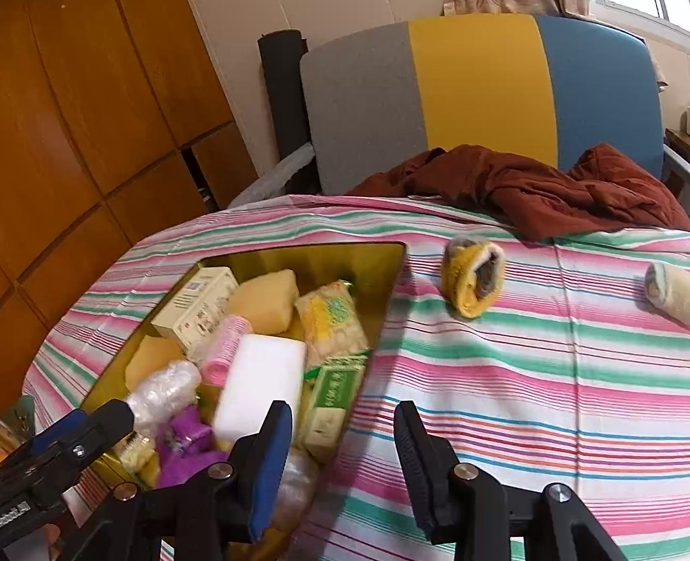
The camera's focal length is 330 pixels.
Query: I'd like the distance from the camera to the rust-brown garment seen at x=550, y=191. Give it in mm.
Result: 325 millimeters
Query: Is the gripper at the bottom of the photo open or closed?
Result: It looks open.
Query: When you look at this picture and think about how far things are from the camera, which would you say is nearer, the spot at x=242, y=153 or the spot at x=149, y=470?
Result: The spot at x=149, y=470
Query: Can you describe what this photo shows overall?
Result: A table or bed covered with a striped pink, green and white cloth holds a gold-coloured bin of packets, boxes and wrapped items, along with a rolled yellow and grey fabric item and a crumpled rust-brown cloth. Behind it are a padded backrest in grey, yellow and blue and some wooden panels. Black gripper parts are visible along the bottom of the photo.
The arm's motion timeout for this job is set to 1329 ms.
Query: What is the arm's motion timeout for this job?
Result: The motion timeout is 1329 ms.
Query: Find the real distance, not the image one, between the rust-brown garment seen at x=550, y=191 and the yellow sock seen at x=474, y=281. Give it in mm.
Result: 197 millimeters
